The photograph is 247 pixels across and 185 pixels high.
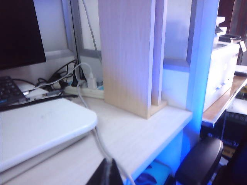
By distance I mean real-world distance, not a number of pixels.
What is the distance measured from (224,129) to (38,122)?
1.084 metres

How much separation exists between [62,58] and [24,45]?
0.258m

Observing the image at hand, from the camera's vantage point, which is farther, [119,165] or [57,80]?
[57,80]

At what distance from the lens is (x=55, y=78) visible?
80.9 cm

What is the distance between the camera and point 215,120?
61.7cm

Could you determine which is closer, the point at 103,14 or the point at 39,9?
the point at 103,14

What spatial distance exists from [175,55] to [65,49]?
56.4 cm

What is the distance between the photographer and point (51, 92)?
592 millimetres

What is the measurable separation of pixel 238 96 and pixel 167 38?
3.026 ft

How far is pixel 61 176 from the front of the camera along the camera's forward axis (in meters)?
0.345

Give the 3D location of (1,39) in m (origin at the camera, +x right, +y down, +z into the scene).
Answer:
(-0.394, -0.167, 0.550)

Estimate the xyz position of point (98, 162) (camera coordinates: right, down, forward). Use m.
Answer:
(-0.061, 0.149, 0.380)

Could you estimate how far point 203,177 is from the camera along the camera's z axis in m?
0.446

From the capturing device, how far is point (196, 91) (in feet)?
1.800

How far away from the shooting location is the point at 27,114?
18.28 inches

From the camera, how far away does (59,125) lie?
1.364ft

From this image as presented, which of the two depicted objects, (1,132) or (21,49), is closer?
(1,132)
